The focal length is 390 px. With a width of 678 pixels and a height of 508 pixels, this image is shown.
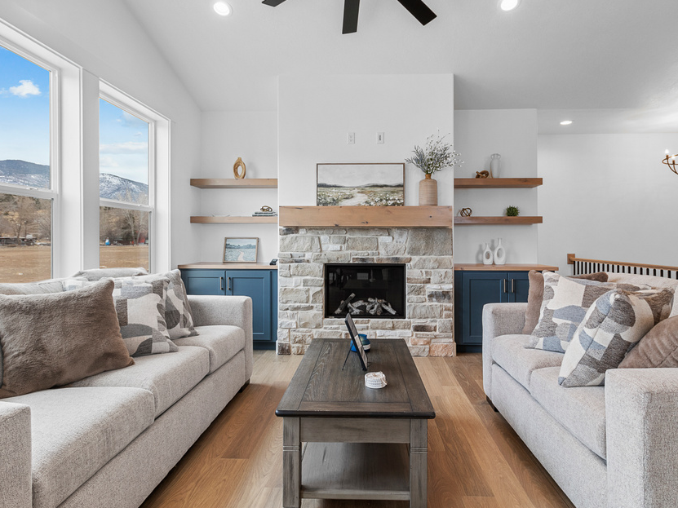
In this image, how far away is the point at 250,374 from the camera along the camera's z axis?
3.04 meters

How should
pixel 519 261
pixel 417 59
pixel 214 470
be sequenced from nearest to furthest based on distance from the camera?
pixel 214 470 < pixel 417 59 < pixel 519 261

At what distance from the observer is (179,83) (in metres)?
4.28

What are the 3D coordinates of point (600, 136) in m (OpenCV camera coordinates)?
(3.63, -1.63, 5.31)

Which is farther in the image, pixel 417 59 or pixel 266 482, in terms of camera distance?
pixel 417 59

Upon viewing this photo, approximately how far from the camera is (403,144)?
395 cm

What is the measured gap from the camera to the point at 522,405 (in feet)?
6.50

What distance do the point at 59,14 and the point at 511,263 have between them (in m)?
4.55

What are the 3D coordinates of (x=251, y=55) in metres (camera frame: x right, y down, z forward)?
(-0.83, -1.92, 3.85)

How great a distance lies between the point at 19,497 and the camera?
1056mm

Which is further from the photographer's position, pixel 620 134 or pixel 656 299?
pixel 620 134

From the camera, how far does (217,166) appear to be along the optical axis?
16.0 feet

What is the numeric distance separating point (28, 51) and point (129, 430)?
2581 millimetres

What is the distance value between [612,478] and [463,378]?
2.00 meters

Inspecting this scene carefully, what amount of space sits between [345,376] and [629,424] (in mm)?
1137

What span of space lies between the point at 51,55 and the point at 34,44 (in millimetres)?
126

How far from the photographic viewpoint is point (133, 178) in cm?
383

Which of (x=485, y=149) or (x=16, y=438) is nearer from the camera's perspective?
(x=16, y=438)

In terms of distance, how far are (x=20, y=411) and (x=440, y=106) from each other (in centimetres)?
388

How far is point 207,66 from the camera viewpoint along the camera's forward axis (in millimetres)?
4045

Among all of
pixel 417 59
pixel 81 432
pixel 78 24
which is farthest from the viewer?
pixel 417 59

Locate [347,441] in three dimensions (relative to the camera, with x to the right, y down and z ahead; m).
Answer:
(0.04, 0.71, 1.49)

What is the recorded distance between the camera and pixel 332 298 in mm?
4143
